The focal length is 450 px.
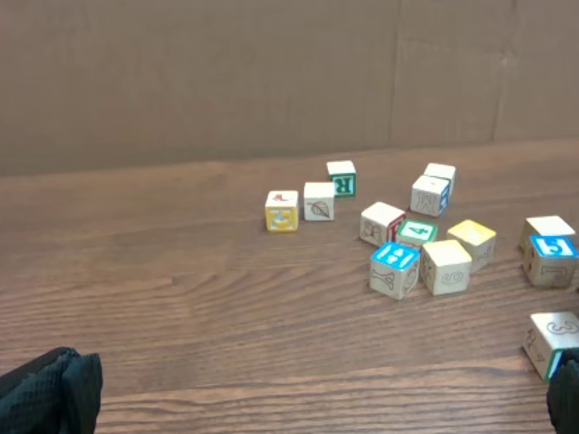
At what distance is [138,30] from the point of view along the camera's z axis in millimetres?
563

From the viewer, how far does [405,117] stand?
0.612 metres

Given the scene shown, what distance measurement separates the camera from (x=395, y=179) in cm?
54.7

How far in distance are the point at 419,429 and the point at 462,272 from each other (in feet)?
0.443

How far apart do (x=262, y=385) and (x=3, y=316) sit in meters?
0.228

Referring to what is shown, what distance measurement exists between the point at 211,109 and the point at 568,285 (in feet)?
1.514

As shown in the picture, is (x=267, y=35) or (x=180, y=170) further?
(x=180, y=170)

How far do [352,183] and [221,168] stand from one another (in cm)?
19.0

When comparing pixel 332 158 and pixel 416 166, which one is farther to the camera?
pixel 332 158

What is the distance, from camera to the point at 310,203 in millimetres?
460

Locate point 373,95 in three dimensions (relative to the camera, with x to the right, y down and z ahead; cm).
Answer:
(11.1, -16.1, 59.7)

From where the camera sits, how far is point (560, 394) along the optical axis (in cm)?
8.8

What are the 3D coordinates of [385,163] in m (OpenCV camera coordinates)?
(0.126, -0.069, 0.585)

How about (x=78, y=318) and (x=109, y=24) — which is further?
(x=109, y=24)

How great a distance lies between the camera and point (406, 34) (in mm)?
557

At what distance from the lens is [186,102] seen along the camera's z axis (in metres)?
0.607

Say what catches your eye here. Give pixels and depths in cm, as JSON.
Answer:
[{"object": "toy block", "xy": [553, 247], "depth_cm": 35.6}]

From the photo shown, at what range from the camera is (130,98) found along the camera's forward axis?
0.606 m
